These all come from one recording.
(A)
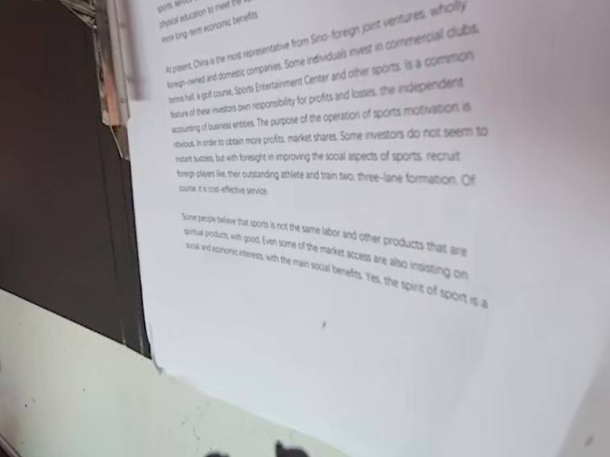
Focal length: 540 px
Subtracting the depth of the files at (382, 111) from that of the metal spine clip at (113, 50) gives 7.9 centimetres.
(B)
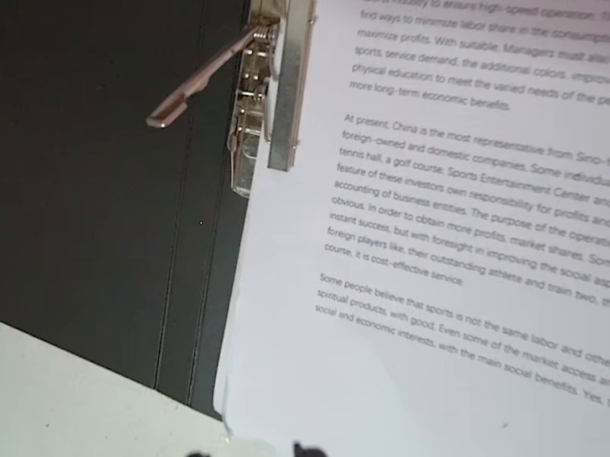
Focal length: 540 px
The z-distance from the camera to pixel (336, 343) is 24.2 centimetres.
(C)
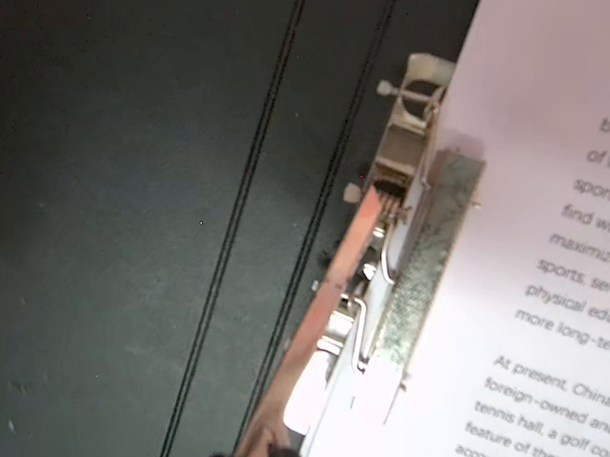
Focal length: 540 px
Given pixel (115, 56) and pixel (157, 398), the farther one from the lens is pixel (157, 398).
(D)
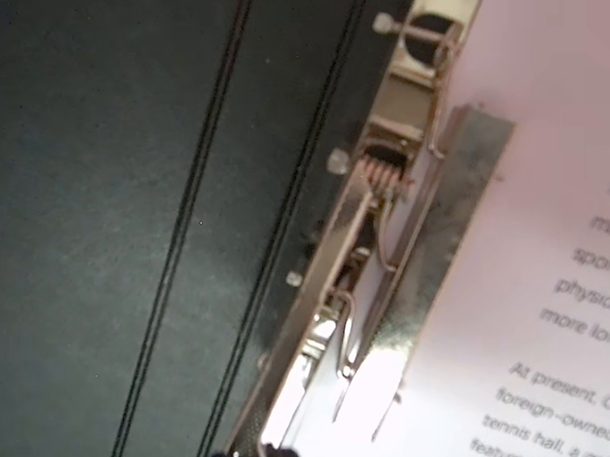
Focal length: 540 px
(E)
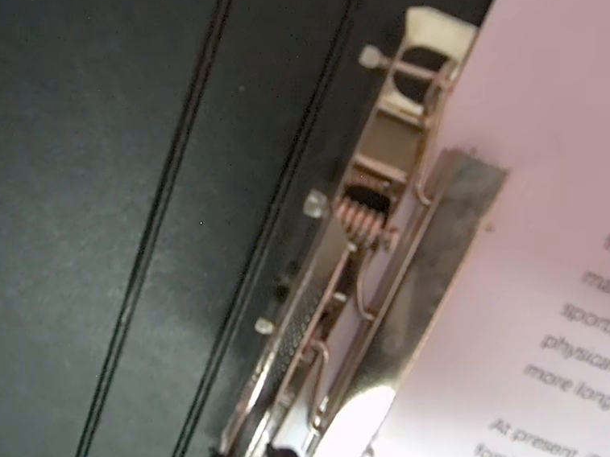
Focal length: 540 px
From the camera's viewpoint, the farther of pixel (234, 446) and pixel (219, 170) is pixel (234, 446).
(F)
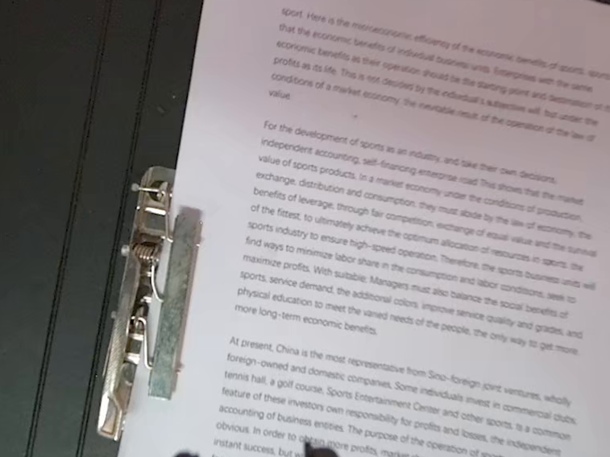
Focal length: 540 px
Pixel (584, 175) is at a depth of 24.4 centimetres.
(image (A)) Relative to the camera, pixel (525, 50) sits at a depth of 14.8 centimetres.
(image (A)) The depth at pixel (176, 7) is 22.6 centimetres.
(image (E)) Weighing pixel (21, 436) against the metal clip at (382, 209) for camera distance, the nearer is the metal clip at (382, 209).
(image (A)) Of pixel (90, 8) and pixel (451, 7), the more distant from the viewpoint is pixel (90, 8).
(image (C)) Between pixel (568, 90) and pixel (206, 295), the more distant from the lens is pixel (206, 295).
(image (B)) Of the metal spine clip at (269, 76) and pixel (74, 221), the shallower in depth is the metal spine clip at (269, 76).
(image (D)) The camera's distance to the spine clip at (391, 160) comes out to 10.4 centimetres.
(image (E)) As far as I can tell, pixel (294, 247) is 10.2 centimetres from the camera.
